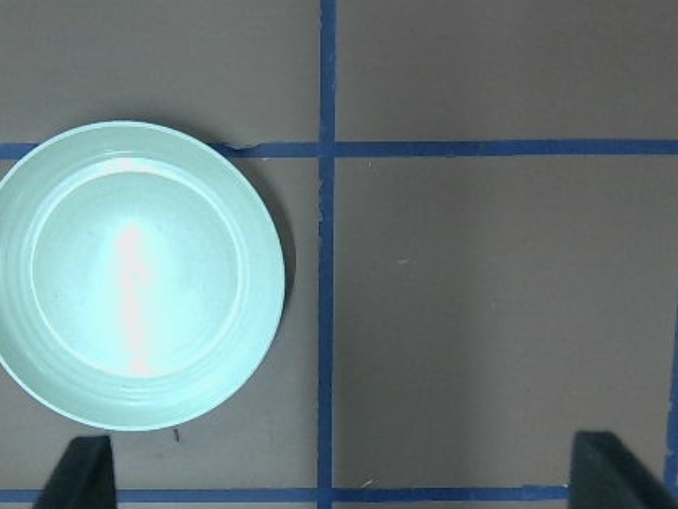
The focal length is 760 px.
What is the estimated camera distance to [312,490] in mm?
524

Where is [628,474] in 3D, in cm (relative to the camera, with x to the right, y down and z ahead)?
(4.7, 3.6, 12.7)

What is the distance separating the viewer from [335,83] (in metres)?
0.49

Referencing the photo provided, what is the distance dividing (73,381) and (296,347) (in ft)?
0.49

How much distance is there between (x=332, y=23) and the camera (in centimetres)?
48.0

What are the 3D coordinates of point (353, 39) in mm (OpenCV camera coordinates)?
(9, -135, 483)

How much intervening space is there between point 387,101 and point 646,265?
202mm

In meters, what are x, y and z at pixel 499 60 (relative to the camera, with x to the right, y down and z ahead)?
(0.101, -0.122, 0.491)

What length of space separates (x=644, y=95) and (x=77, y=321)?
39.4cm

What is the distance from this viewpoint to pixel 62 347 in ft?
1.60

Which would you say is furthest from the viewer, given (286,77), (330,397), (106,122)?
(330,397)

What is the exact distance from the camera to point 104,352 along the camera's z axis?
493 mm

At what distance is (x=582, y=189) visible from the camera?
0.51 metres

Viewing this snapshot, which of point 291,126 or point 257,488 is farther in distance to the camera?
point 257,488

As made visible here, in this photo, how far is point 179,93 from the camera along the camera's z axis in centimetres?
48.0

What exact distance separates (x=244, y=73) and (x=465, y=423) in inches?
10.85

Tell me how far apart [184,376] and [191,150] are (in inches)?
5.87

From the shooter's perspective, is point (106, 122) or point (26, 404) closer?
point (106, 122)

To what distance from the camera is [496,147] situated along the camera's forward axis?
49.8 cm

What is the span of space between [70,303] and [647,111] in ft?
1.29

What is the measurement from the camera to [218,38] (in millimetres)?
477

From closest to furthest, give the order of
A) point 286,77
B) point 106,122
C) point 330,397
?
point 106,122 < point 286,77 < point 330,397

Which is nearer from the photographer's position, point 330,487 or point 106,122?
point 106,122
